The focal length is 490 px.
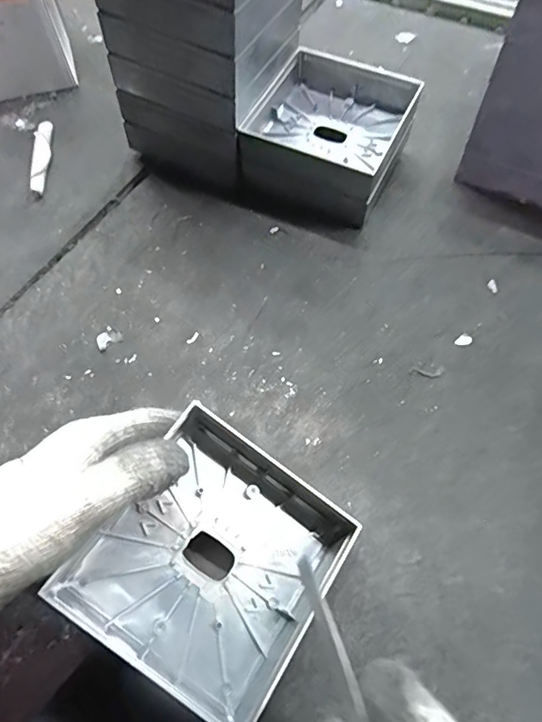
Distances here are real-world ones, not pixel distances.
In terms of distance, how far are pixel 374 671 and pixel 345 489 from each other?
0.536 ft

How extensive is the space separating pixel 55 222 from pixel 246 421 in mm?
287

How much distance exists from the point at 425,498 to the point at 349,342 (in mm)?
140

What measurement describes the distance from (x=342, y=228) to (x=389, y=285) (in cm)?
7.6

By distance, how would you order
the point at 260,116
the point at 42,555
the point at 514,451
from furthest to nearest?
1. the point at 260,116
2. the point at 514,451
3. the point at 42,555

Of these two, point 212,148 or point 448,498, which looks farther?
point 212,148

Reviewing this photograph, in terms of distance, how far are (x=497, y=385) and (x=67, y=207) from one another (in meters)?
0.439

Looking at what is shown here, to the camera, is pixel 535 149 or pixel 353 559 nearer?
pixel 353 559

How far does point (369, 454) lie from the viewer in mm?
361

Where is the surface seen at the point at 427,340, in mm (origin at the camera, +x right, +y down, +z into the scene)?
(132, -17, 410)

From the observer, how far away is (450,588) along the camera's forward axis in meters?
0.314

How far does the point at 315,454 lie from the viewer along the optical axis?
36.2cm

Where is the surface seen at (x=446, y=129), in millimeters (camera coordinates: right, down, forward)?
(197, -260, 547)

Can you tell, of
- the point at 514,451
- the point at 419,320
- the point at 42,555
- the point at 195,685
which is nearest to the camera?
the point at 42,555

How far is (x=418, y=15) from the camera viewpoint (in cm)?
66.4

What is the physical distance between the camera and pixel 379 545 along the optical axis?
328 mm

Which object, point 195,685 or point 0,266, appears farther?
point 0,266

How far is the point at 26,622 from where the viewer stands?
3.192ft

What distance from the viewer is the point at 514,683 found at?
28.8 centimetres

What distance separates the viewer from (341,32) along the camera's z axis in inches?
25.40

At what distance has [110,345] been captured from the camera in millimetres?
416

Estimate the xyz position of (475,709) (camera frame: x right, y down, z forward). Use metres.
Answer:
(0.119, 0.203, 0.281)

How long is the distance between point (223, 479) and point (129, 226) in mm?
290
